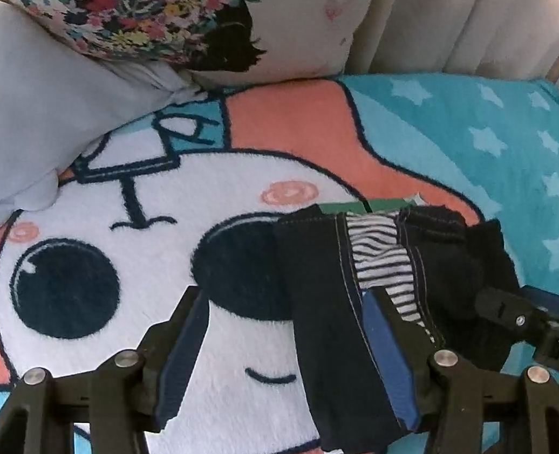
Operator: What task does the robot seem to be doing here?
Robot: Picking up or folding clothing on a bed.
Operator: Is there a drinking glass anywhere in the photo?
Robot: No, there isn't.
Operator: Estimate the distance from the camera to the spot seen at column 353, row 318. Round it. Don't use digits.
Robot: eighteen centimetres
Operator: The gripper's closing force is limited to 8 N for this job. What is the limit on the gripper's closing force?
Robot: 8 N
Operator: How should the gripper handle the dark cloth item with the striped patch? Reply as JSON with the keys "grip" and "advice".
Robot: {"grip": "gentle pinch on a fold", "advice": "Lift slowly and avoid catching the bedding underneath."}
